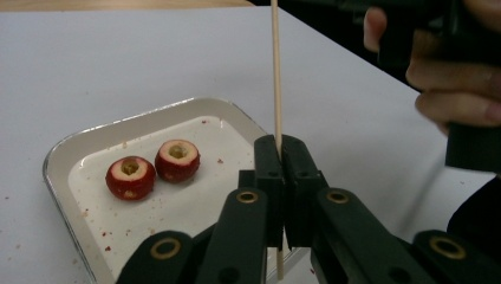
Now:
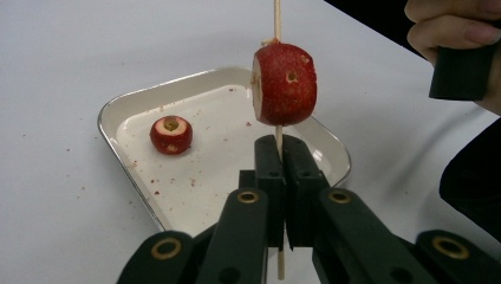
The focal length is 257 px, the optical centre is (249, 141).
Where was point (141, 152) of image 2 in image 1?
[95, 197]
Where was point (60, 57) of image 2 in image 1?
[16, 87]
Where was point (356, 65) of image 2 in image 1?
[337, 92]
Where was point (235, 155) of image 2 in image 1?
[204, 198]
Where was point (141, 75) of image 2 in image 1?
[106, 106]
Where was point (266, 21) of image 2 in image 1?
[246, 46]
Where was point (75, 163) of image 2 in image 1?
[12, 215]
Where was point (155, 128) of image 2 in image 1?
[111, 172]
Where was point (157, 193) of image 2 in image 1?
[108, 249]
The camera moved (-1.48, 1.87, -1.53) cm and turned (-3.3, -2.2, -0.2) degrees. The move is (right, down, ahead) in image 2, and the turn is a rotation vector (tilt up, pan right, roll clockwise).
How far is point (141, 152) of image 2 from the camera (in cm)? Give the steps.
Match in image 1: (95, 197)
Lens distortion: small
With the camera's turn undone = (95, 197) rotated by (3.3, 2.2, 0.2) degrees = (109, 180)
Disparity in x = 109 - 141 = -32 px
Pixels from centre = 109 - 249 = -140 px
Depth = (focal length * move right - pixels from centre * move ahead) / disparity = (257 * (-1.48) - (-140) * (-1.53)) / (-32) = (-380.36 - 214.2) / (-32) = -594.56 / (-32) = 18.6 cm
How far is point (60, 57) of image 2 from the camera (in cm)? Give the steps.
Match in image 1: (16, 87)
Lens distortion: small
With the camera's turn undone = (16, 87) rotated by (3.3, 2.2, 0.2) degrees = (31, 73)
Disparity in x = 31 - 60 = -29 px
Pixels from centre = 31 - 249 = -218 px
Depth = (focal length * move right - pixels from centre * move ahead) / disparity = (257 * (-1.48) - (-218) * (-1.53)) / (-29) = (-380.36 - 333.54) / (-29) = -713.9 / (-29) = 24.6 cm
